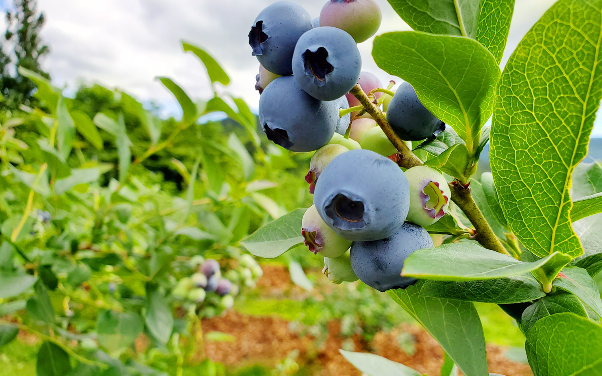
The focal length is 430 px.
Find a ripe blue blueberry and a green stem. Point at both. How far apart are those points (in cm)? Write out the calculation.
Ripe blue blueberry: pixel (363, 195), depth: about 7.5 cm
Green stem: pixel (387, 129), depth: about 9.1 cm
Difference in the image plane: about 1.5 cm
Depth difference = 9.1 - 7.5 = 1.6 cm
Straight-line distance = sqrt(difference in the image plane^2 + depth difference^2) = sqrt(1.5^2 + 1.6^2) = 2.2 cm
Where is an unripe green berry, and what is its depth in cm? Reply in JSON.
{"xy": [427, 195], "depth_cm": 8.3}
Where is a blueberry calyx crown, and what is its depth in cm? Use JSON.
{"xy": [317, 65], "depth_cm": 7.8}
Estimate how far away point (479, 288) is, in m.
0.085
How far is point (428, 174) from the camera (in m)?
0.085
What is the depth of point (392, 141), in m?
0.091
